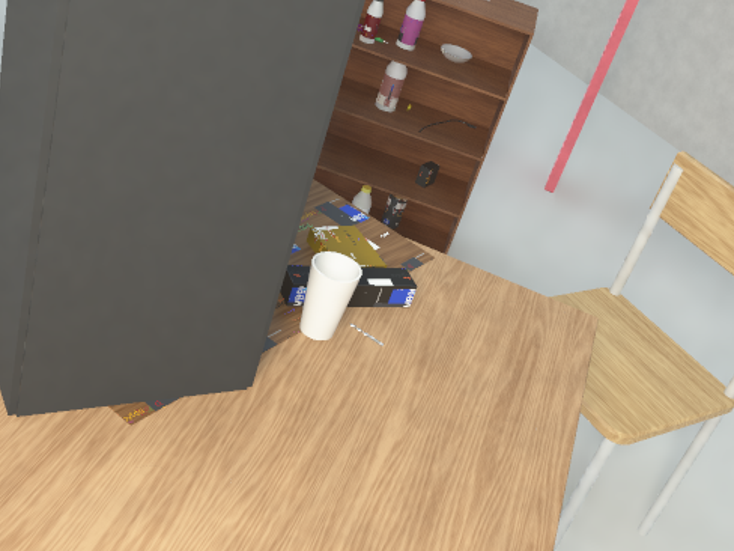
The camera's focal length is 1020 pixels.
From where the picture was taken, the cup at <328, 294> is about 128 cm away.
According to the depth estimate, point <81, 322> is 104 cm from the camera.
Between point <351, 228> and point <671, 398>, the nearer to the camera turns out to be point <351, 228>.
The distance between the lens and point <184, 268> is 106 cm.
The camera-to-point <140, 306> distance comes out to 106 cm.
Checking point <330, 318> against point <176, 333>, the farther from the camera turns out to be point <330, 318>.
